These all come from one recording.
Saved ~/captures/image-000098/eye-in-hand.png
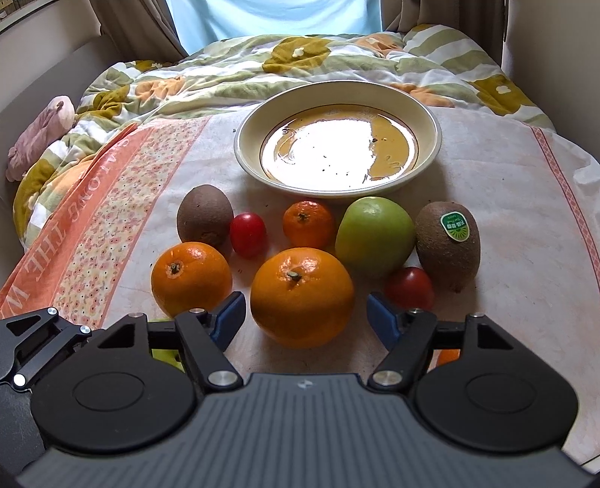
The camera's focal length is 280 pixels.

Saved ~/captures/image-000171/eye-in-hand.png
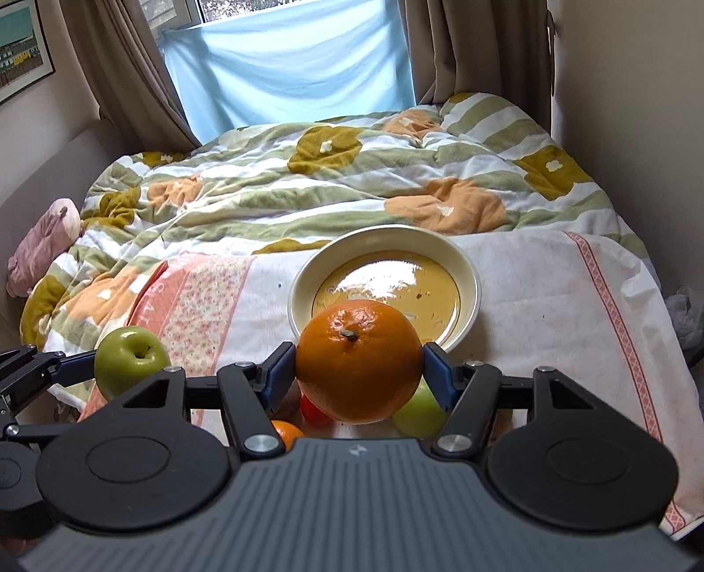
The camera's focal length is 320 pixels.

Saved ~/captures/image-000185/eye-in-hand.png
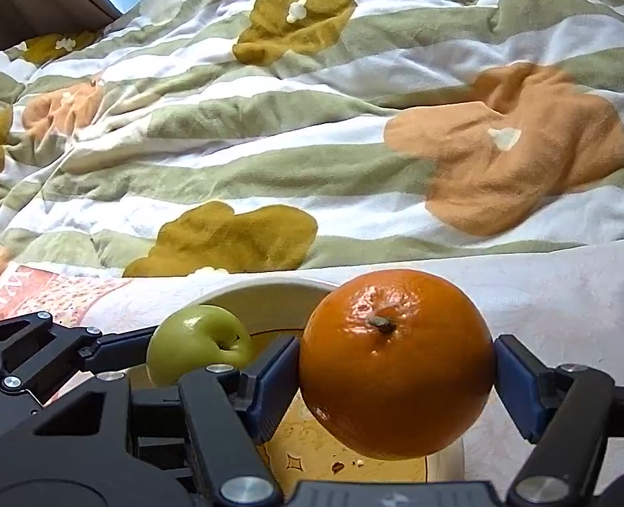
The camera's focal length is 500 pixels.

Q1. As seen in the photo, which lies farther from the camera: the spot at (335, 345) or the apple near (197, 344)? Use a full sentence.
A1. Of the spot at (335, 345) and the apple near (197, 344), the more remote from the camera is the apple near (197, 344).

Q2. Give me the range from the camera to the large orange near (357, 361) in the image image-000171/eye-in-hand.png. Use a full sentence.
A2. The camera's distance to the large orange near (357, 361) in the image image-000171/eye-in-hand.png comes out to 4.7in.

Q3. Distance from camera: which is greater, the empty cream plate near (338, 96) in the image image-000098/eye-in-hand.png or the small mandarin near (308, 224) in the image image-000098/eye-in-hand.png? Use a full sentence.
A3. As for the empty cream plate near (338, 96) in the image image-000098/eye-in-hand.png and the small mandarin near (308, 224) in the image image-000098/eye-in-hand.png, the farther away is the empty cream plate.

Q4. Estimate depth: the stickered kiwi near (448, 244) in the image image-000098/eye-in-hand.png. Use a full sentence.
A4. From where the picture was taken, the stickered kiwi near (448, 244) in the image image-000098/eye-in-hand.png is about 6.0in away.

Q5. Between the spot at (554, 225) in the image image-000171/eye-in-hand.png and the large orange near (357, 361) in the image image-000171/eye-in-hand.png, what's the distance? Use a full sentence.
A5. As the crow flies, the spot at (554, 225) in the image image-000171/eye-in-hand.png to the large orange near (357, 361) in the image image-000171/eye-in-hand.png is 26.7in.

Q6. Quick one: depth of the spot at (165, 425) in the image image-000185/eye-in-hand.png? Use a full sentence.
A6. Relative to the camera, the spot at (165, 425) in the image image-000185/eye-in-hand.png sits at a depth of 3.7in.

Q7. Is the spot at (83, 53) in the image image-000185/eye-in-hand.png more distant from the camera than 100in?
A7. No

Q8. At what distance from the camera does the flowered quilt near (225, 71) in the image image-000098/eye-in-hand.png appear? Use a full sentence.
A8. Along the camera's viewing axis, the flowered quilt near (225, 71) in the image image-000098/eye-in-hand.png is 36.0in out.

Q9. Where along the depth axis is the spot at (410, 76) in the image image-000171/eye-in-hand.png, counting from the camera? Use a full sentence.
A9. From the lens, the spot at (410, 76) in the image image-000171/eye-in-hand.png is about 52.0in away.

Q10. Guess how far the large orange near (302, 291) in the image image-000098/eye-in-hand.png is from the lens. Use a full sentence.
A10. The distance from the camera to the large orange near (302, 291) in the image image-000098/eye-in-hand.png is 5.7in.

